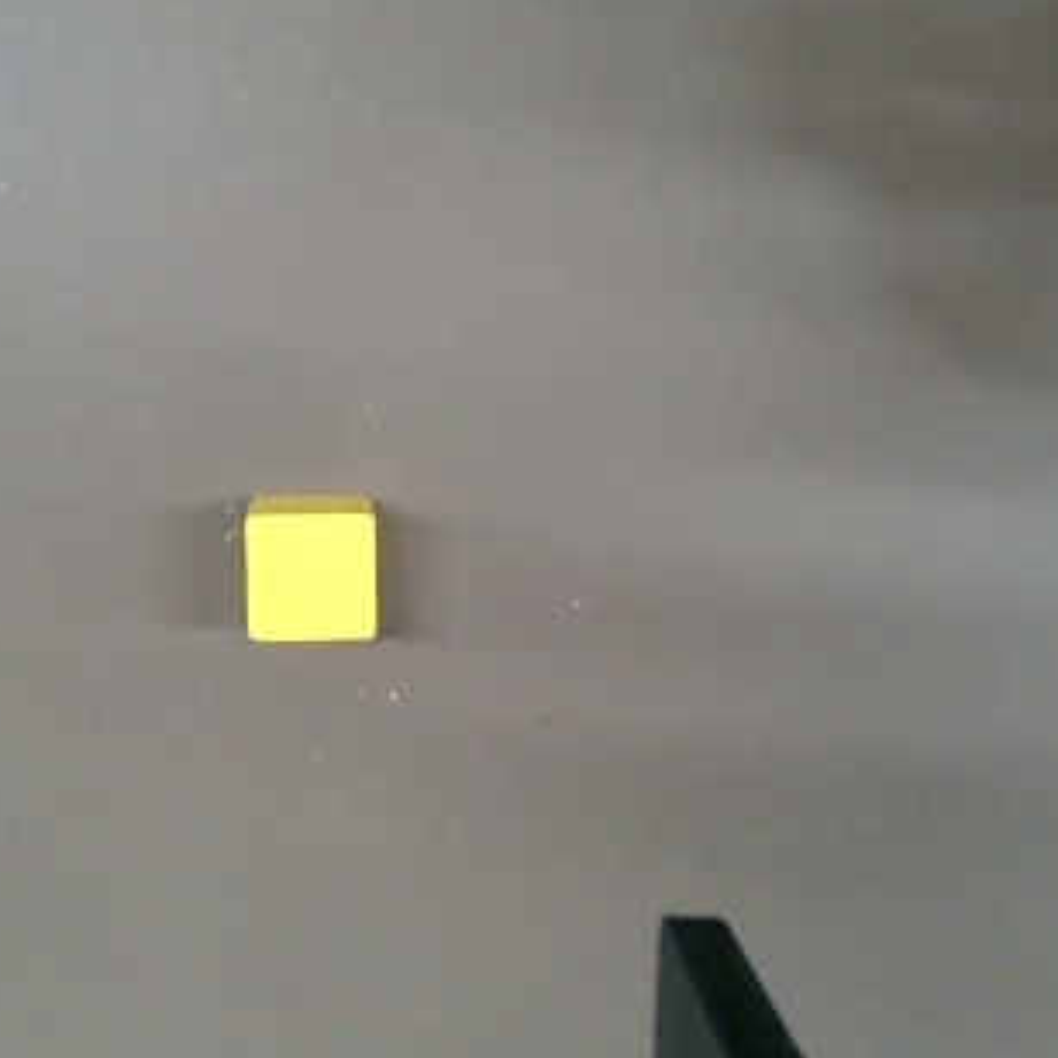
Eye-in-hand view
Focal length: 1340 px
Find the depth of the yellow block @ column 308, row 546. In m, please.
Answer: Its depth is about 0.510 m.
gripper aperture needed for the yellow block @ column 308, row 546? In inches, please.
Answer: Around 1.9 in across.
